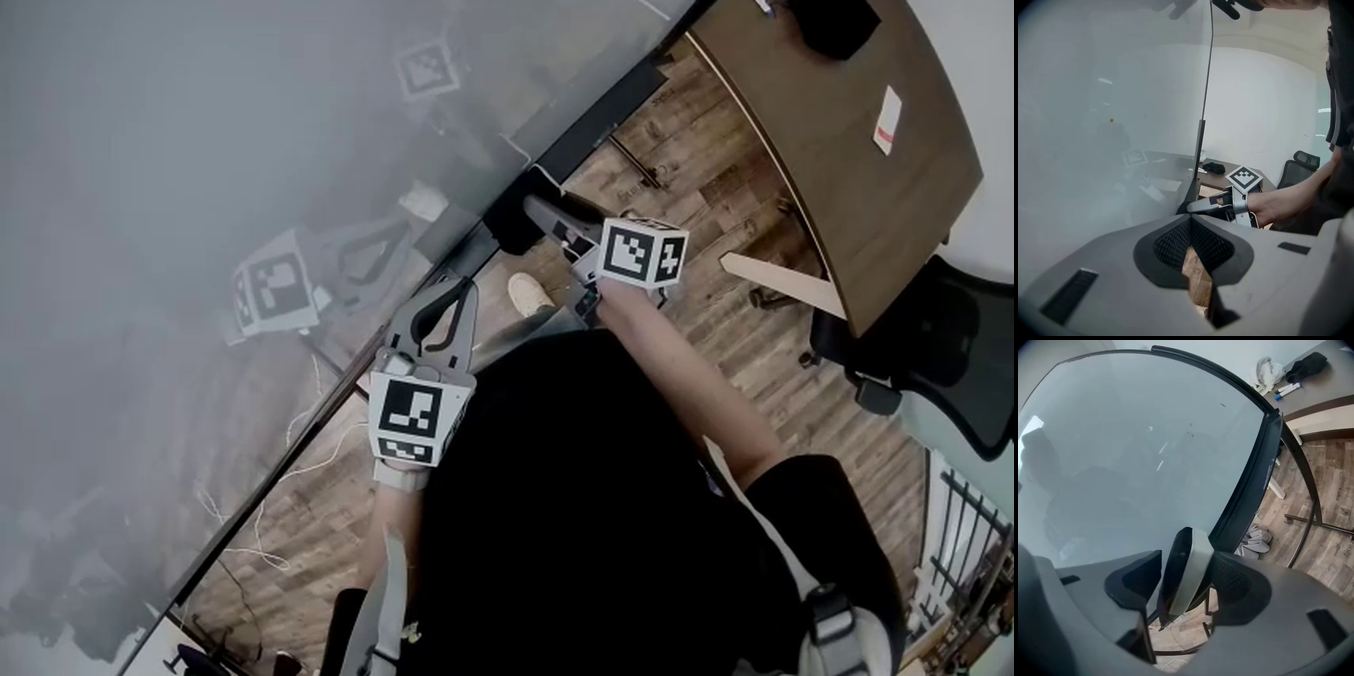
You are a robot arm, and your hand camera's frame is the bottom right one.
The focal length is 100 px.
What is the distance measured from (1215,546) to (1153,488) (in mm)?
119

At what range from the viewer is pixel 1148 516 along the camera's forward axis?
0.13 meters

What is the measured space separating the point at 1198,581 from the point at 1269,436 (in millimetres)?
239

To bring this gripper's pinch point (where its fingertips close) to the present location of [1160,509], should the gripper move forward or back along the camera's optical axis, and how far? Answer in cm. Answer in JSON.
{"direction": "forward", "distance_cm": 2.1}

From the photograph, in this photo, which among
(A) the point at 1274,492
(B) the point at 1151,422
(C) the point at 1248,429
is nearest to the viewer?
(B) the point at 1151,422

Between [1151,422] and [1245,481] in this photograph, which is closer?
[1151,422]

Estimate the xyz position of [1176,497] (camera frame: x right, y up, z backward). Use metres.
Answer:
(-0.013, 0.013, -0.130)

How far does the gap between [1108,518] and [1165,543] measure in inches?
3.53

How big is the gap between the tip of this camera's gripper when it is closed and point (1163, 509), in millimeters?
58

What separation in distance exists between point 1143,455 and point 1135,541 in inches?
4.69

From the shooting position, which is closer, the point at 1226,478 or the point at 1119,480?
the point at 1119,480

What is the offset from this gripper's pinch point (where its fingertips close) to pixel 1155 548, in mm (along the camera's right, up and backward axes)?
(-40, -10, -28)

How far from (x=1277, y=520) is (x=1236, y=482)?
0.97 meters

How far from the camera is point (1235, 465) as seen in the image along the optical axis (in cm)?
13.5

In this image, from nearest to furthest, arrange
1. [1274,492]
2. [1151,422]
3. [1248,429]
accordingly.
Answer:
[1151,422], [1248,429], [1274,492]

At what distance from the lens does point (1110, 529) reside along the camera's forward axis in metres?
0.12

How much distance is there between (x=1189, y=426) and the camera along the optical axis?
117mm

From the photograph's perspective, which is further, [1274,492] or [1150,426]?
[1274,492]

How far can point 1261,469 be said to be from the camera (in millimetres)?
116

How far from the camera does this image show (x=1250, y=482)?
0.430 ft

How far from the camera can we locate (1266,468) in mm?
107

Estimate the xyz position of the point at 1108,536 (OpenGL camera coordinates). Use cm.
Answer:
(-11.5, -4.3, -12.4)

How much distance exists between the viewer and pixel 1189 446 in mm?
122

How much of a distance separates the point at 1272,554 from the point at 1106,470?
3.559 feet

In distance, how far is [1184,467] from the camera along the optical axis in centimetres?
12.6

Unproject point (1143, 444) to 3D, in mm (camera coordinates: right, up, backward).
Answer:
(-57, 85, -112)

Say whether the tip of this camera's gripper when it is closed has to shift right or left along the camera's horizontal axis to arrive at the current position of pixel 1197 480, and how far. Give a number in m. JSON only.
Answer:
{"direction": "right", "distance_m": 0.021}
